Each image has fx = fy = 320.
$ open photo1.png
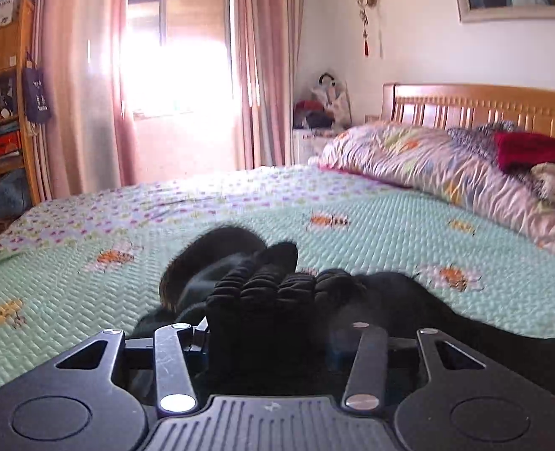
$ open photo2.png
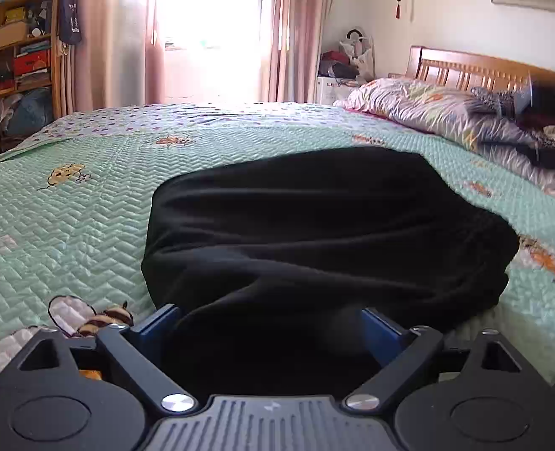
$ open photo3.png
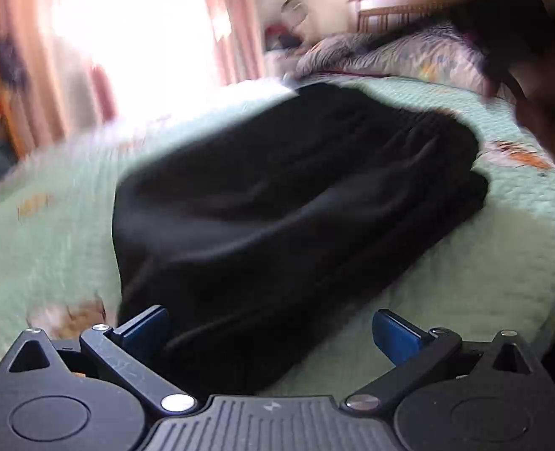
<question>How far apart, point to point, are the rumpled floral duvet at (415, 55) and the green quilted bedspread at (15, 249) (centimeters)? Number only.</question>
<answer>135</answer>
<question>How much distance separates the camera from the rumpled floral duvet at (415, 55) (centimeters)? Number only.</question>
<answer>103</answer>
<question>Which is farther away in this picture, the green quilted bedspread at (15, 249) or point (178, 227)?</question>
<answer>green quilted bedspread at (15, 249)</answer>
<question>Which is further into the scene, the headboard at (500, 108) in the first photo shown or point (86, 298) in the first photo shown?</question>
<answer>headboard at (500, 108) in the first photo shown</answer>
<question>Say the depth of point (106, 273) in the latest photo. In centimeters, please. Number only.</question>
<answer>25</answer>
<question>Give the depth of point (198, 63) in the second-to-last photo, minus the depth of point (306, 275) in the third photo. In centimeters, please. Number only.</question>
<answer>200</answer>
